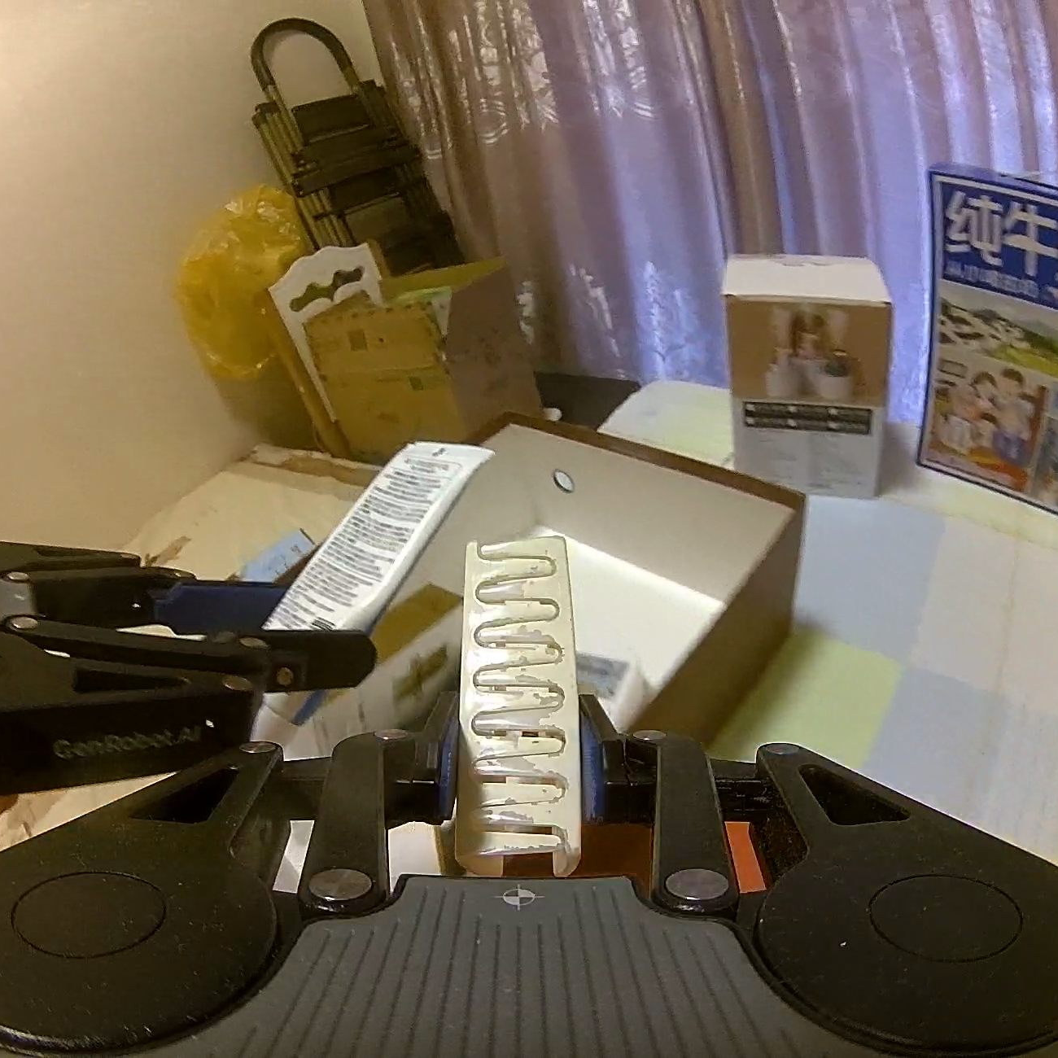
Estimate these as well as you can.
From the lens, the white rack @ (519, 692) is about 5 inches away.
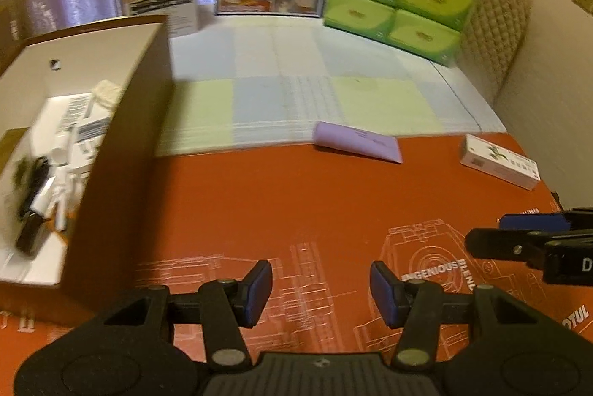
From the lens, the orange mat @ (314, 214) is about 13 inches away.
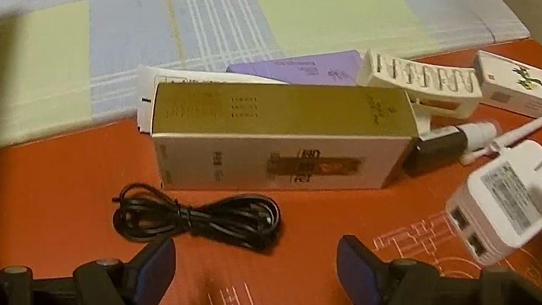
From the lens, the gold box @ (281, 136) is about 8 inches away.
